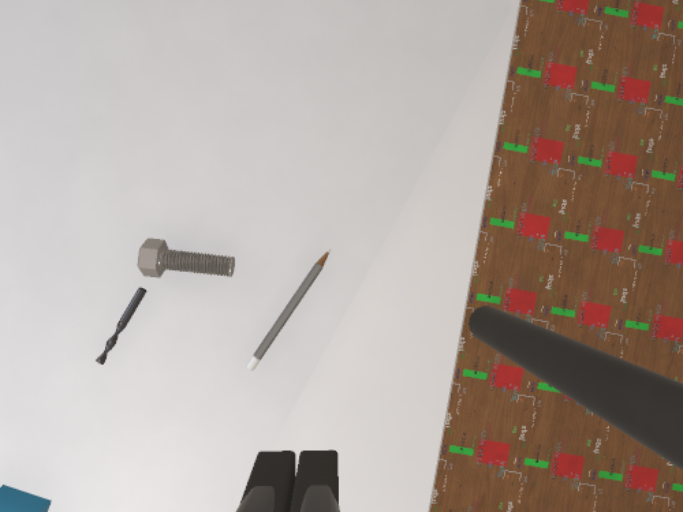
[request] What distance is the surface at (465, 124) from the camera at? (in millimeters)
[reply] 373 millimeters.
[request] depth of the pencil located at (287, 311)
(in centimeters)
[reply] 36.4 centimeters.
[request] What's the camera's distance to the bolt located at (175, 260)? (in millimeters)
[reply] 347 millimeters.
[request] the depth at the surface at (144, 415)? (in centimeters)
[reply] 36.9 centimeters.
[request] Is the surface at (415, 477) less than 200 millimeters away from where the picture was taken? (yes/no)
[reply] No.
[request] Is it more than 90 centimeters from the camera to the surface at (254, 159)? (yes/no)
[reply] No.
